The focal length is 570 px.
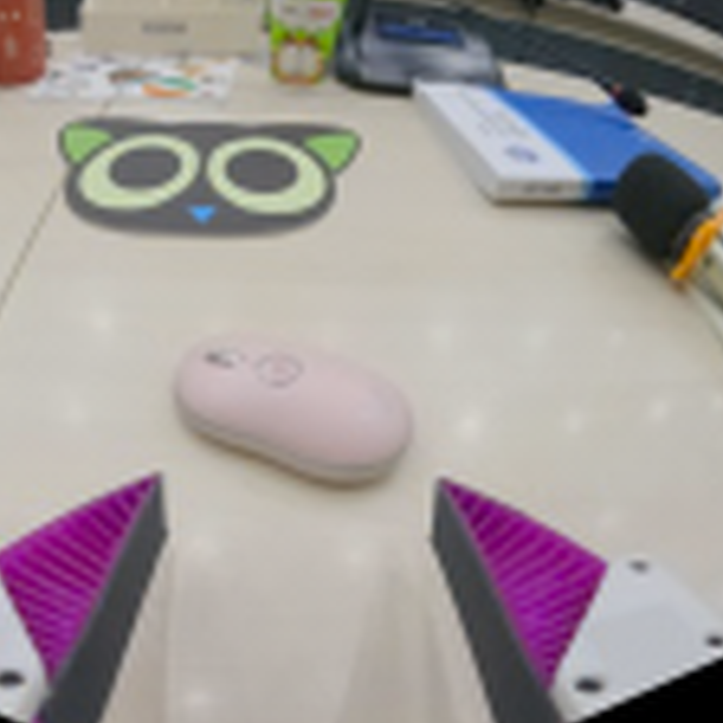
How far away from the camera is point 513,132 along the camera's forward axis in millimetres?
472

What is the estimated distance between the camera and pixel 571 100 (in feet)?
1.91

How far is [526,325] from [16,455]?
283 mm

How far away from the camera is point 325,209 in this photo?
1.233 ft

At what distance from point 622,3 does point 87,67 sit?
1824mm

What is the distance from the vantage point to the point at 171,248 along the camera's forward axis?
0.33 metres

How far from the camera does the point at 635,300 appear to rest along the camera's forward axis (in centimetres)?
37.2

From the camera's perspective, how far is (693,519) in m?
0.25

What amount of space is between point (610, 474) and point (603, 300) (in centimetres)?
14.4

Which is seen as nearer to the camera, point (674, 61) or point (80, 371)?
point (80, 371)

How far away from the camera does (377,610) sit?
0.20 metres

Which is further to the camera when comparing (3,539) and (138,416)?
(138,416)

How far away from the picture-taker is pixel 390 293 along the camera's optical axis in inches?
13.03

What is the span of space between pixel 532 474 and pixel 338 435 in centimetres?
9.9

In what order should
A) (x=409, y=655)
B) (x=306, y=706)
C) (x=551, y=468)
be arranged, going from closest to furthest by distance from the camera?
1. (x=306, y=706)
2. (x=409, y=655)
3. (x=551, y=468)

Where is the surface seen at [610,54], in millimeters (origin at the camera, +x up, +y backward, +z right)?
(1212, -1930, 1080)

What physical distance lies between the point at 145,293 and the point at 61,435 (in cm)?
10.1

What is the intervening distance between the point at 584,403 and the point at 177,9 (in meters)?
0.58

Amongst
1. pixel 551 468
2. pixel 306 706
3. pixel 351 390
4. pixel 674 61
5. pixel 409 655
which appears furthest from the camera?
pixel 674 61

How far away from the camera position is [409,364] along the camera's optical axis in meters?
0.30

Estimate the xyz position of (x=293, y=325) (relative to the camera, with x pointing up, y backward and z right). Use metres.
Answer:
(0.019, -0.300, -0.036)

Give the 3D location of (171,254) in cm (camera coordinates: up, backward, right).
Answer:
(6.2, -32.0, -11.3)
